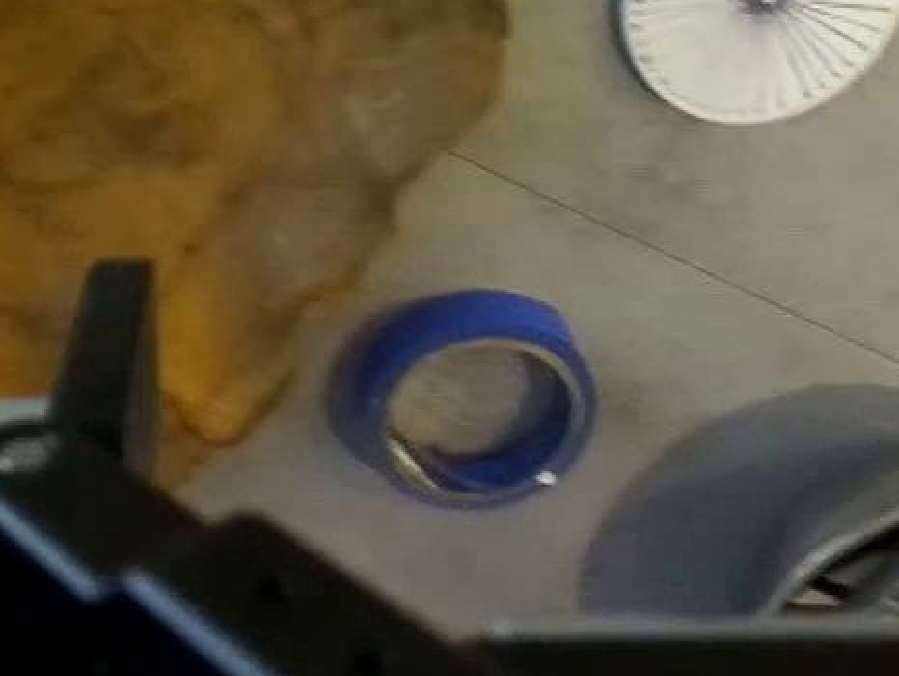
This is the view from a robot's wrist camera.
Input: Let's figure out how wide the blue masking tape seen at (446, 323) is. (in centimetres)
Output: About 10.7 centimetres.
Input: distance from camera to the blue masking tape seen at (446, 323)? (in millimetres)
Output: About 560 millimetres.
